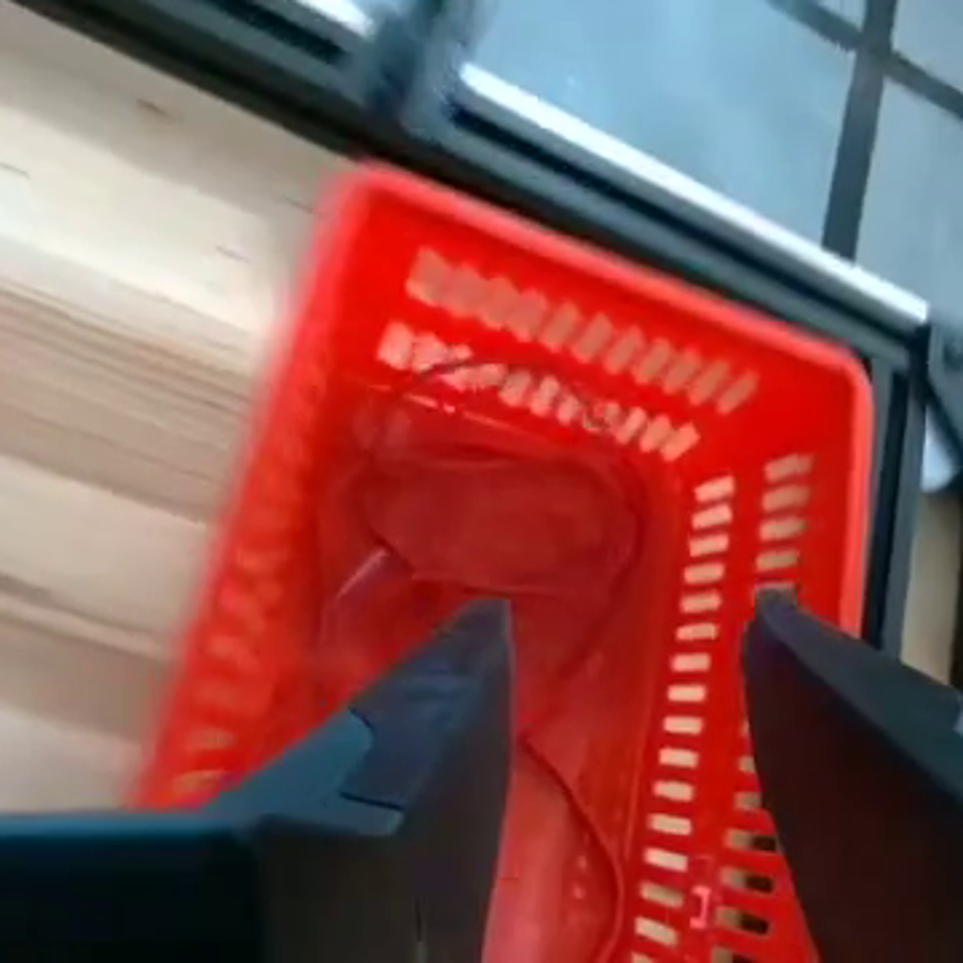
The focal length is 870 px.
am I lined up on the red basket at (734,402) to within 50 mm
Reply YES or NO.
YES
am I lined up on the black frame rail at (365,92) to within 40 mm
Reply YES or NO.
NO
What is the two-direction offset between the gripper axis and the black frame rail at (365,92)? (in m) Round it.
0.05 m to the left and 0.07 m up
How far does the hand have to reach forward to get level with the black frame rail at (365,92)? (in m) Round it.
roughly 0.12 m
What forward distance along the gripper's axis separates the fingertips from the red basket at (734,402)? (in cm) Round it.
roughly 9 cm
